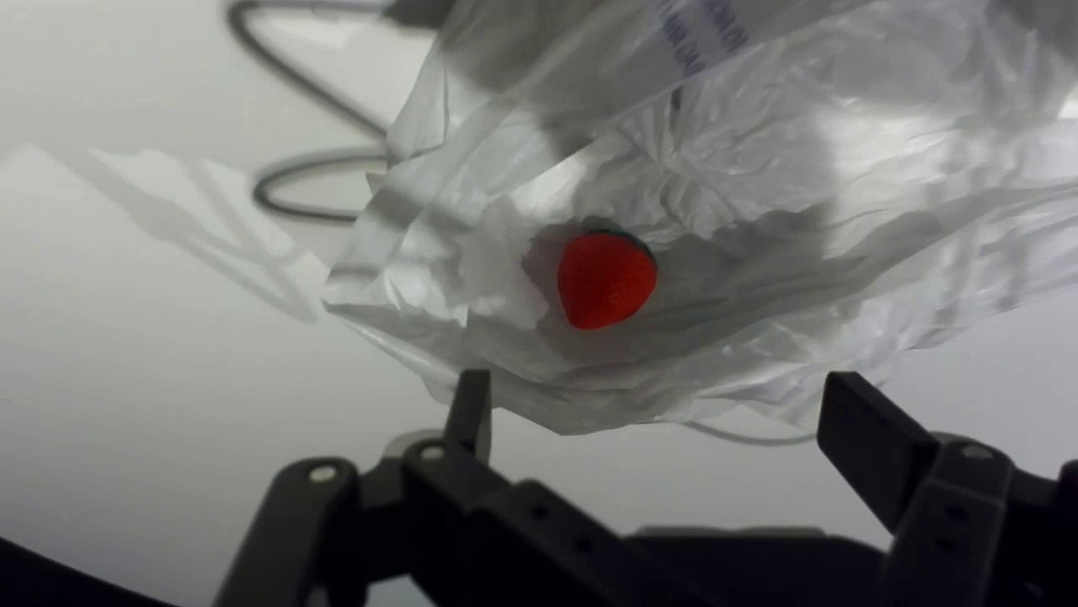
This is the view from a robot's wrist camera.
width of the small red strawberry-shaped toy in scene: 5 cm
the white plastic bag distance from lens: 27 cm
